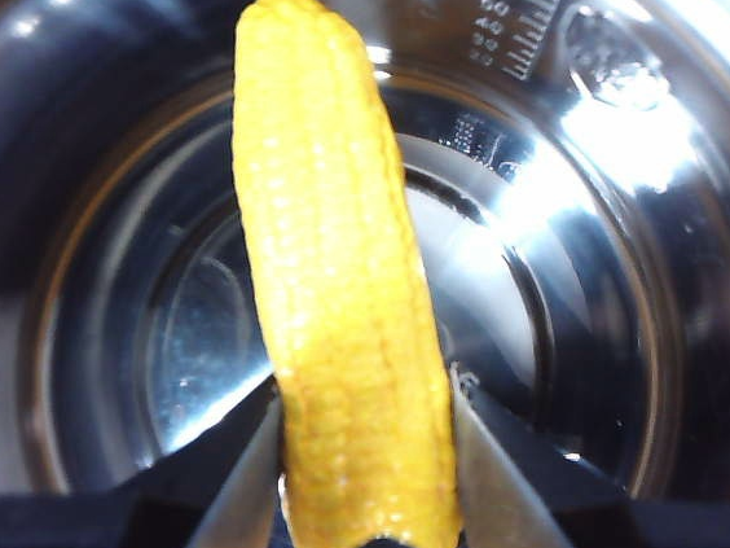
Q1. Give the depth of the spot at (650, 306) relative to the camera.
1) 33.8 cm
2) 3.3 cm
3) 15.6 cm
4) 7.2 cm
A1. 3) 15.6 cm

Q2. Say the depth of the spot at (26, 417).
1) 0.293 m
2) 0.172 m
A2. 2) 0.172 m

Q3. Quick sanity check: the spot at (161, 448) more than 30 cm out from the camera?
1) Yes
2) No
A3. 2) No

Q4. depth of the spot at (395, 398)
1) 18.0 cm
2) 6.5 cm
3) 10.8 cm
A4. 3) 10.8 cm

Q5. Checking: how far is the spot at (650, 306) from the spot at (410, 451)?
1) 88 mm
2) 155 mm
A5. 1) 88 mm

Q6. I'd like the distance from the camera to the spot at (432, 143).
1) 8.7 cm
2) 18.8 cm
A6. 2) 18.8 cm

